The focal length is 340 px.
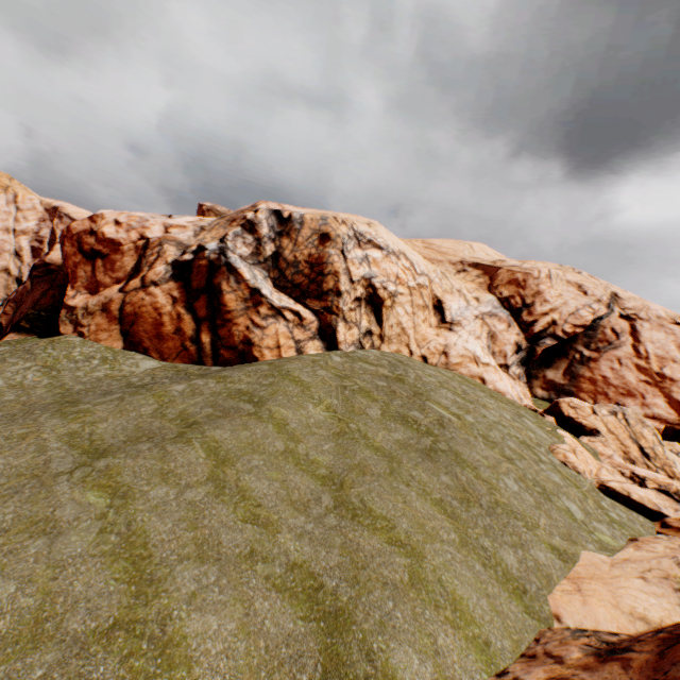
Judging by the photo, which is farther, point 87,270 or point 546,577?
point 87,270

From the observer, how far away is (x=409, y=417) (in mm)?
17750

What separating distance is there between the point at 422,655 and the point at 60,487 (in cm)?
1070

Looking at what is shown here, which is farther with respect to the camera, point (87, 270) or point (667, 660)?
point (87, 270)

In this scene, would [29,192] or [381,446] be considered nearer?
[381,446]

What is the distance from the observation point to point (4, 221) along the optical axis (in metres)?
50.2

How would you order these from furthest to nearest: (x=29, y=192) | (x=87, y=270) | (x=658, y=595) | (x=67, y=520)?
(x=29, y=192)
(x=87, y=270)
(x=658, y=595)
(x=67, y=520)

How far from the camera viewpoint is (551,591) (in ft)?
35.0

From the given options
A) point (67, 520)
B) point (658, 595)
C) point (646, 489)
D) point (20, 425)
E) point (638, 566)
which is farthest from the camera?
point (646, 489)

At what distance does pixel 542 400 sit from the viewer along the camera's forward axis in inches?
1487

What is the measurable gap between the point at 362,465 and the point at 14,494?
10.8m

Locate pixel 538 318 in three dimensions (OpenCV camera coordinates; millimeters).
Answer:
(21018, -2310, 36062)

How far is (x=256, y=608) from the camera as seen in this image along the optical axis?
25.0 ft

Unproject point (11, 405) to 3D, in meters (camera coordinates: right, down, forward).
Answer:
(-16.29, 3.24, 16.84)

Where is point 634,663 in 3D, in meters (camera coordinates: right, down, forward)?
(5.55, 6.09, 6.40)

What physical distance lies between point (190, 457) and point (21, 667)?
20.6 feet

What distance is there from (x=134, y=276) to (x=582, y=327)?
4335 cm

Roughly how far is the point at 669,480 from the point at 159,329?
33.5 meters

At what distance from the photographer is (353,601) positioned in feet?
26.3

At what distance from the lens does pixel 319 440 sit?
1467 centimetres

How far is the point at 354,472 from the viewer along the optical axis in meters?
12.8

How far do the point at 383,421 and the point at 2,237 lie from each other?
208 ft

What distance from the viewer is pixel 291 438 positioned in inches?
558
